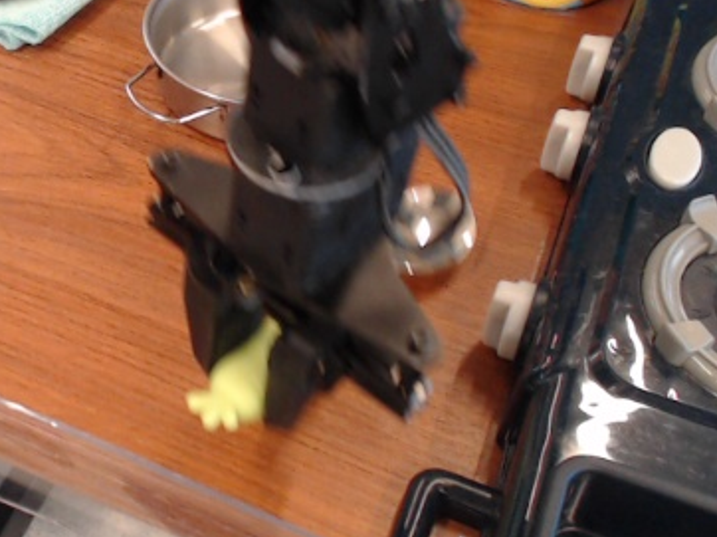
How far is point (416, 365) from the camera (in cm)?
31.3
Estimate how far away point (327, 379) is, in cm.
34.1
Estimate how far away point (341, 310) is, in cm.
32.2
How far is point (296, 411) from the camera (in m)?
0.353
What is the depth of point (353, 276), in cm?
33.0
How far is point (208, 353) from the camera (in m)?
0.375
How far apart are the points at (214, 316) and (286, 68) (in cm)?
10.6
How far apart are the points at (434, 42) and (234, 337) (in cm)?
14.4
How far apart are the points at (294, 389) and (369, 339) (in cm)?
3.8
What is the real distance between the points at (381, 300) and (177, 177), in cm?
7.0
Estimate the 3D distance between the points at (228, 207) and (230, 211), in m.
0.002
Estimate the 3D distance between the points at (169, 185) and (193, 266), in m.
0.025
